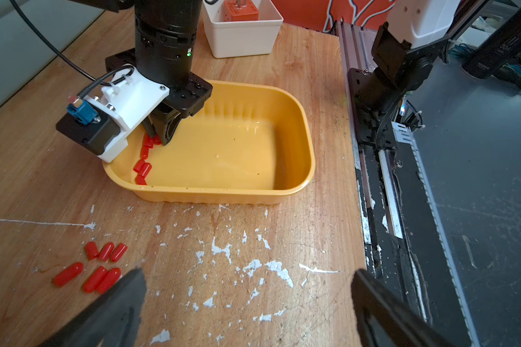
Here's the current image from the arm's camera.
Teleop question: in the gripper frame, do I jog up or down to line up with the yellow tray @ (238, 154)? down
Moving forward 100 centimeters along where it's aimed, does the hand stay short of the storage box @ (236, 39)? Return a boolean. false
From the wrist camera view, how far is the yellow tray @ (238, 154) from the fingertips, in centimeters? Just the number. 24
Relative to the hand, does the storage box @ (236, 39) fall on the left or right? left
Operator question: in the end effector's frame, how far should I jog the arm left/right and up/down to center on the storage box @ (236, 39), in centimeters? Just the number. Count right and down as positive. -2, -10
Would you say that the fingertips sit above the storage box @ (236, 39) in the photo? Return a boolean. false
